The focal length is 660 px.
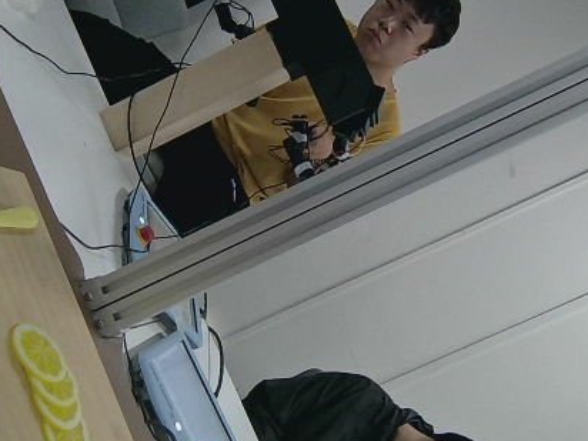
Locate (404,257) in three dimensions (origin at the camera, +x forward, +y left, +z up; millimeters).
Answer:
(2584, -436, -146)

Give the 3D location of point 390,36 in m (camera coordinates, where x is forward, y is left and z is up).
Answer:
(1.653, -0.241, 0.459)

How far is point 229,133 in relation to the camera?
1803 millimetres

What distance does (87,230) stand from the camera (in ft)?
3.60

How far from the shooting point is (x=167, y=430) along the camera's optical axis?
95.8cm

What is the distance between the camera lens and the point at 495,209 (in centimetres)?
254.7

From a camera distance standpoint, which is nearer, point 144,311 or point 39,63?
point 144,311

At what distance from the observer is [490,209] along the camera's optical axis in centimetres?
255.0

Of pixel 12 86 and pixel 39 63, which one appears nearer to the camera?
pixel 12 86

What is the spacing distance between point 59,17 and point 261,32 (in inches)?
17.51

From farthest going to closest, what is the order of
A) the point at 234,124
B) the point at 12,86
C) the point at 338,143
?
1. the point at 234,124
2. the point at 338,143
3. the point at 12,86

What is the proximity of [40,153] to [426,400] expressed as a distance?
194.8 cm

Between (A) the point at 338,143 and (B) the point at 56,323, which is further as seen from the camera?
(A) the point at 338,143

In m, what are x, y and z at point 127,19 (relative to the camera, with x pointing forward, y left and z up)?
(2.483, 0.613, 0.743)

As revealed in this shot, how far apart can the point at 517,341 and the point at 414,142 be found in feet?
6.81

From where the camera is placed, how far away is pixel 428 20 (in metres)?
1.62

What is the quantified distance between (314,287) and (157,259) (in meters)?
1.94

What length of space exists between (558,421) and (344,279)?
39.24 inches

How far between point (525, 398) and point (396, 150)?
215.4cm

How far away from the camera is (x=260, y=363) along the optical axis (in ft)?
8.72

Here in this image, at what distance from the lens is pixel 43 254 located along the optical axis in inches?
26.17

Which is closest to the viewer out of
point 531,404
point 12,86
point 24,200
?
point 24,200

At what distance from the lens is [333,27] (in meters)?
1.34
